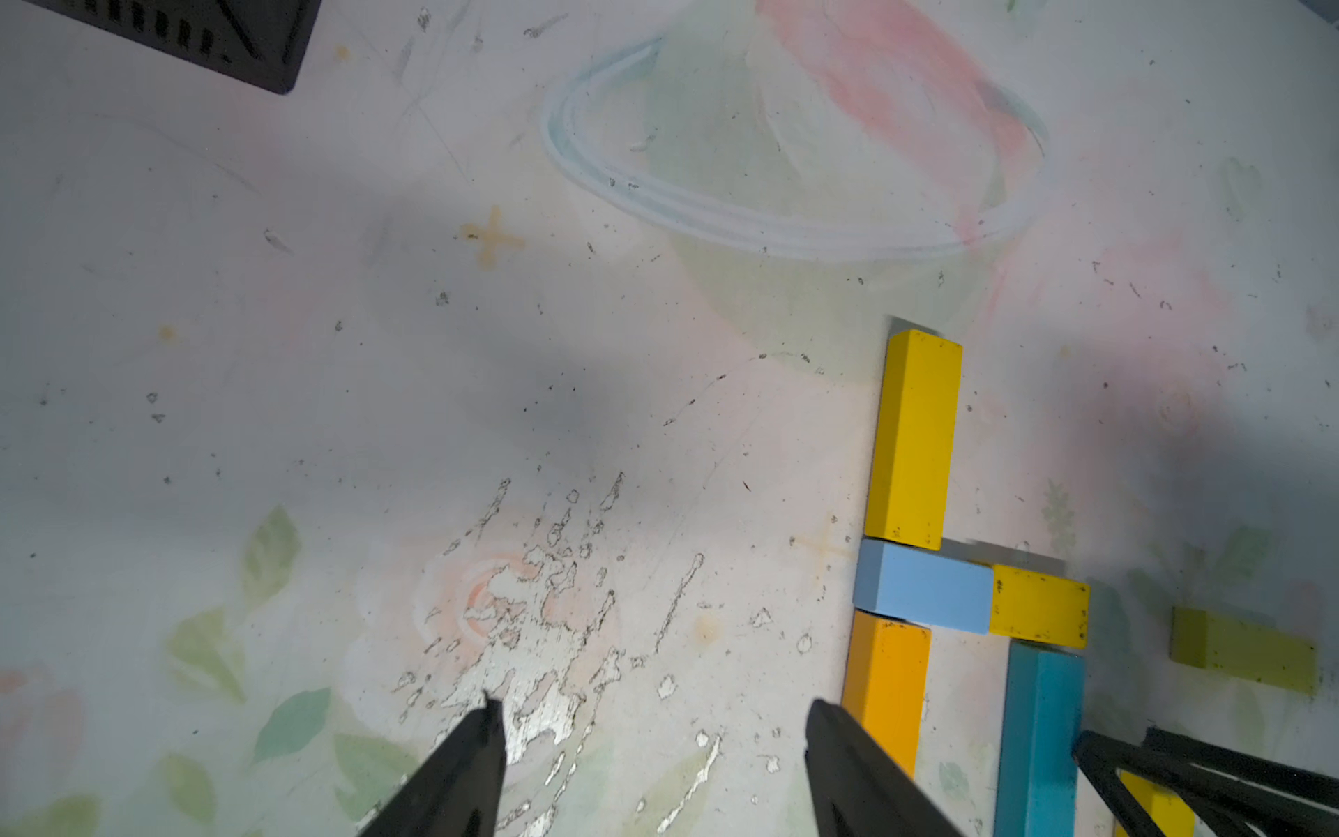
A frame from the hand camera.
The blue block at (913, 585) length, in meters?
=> 0.062 meters.
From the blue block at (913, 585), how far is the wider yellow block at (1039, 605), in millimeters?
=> 71 millimeters.
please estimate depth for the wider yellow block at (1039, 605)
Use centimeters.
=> 21.8 centimeters.
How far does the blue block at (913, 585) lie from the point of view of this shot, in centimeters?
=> 20.2 centimeters.
